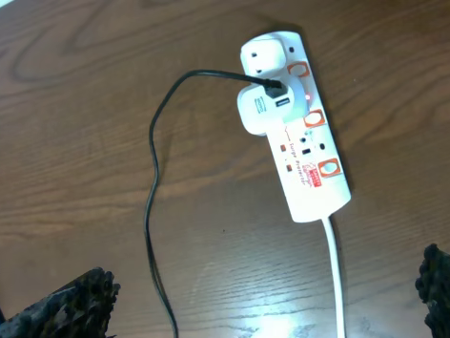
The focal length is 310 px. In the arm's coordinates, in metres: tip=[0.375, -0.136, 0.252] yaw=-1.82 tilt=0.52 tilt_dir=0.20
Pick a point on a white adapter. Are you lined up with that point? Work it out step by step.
White adapter: pixel (258, 108)
Spot straight below the gripper: (309, 212)
Offset right in the image ≈ -0.046 m
Offset up in the image ≈ 0.104 m
Image right, in the arm's axes = (cos(yaw), sin(yaw)) = (cos(-1.82), sin(-1.82)) = (-0.247, -0.969)
Image up, in the arm's axes = (-sin(yaw), cos(yaw)) = (0.969, -0.247)
Move = offset right × image right + offset up × image up = -0.046 × (-0.247, -0.969) + 0.104 × (0.969, -0.247) = (0.112, 0.019) m
New position = tip + move = (0.375, -0.136) + (0.112, 0.019) = (0.487, -0.117) m
Length of the move = √(0.112² + 0.019²) = 0.114 m
Lined up (within 0.02 m)? 0.114 ≥ 0.02, so no
